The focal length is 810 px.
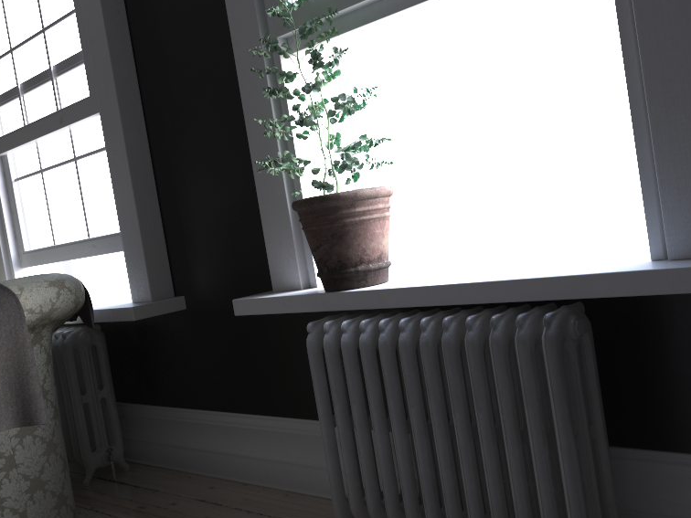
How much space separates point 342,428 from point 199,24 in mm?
1956

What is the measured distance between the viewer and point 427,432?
8.47 feet

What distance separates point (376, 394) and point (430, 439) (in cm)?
28

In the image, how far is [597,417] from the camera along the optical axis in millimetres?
2326

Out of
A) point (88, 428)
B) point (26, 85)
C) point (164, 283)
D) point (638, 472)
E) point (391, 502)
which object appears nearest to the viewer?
point (638, 472)

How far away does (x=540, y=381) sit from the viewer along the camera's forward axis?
232 cm

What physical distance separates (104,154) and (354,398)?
2300mm

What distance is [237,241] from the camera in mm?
3691

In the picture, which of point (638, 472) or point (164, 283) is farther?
point (164, 283)

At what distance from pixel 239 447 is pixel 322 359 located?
1.21 meters

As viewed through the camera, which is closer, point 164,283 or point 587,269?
point 587,269

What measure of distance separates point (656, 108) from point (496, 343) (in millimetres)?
770

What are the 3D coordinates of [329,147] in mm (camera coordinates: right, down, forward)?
(-58, -405, 2947)

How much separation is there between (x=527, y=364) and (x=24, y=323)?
6.40 ft

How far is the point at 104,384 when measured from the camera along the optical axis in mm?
4346

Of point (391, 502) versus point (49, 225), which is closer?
point (391, 502)

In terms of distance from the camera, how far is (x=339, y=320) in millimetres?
2853

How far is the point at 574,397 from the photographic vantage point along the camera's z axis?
2260 millimetres

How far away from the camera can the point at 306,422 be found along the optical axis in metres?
3.52

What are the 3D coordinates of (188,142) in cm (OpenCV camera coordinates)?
(-74, -55, 384)

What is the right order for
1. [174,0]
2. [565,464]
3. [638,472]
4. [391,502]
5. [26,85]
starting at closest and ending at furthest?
[565,464] → [638,472] → [391,502] → [174,0] → [26,85]

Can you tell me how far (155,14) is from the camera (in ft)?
12.7

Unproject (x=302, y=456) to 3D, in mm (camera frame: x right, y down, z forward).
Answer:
(-190, 867, 3557)
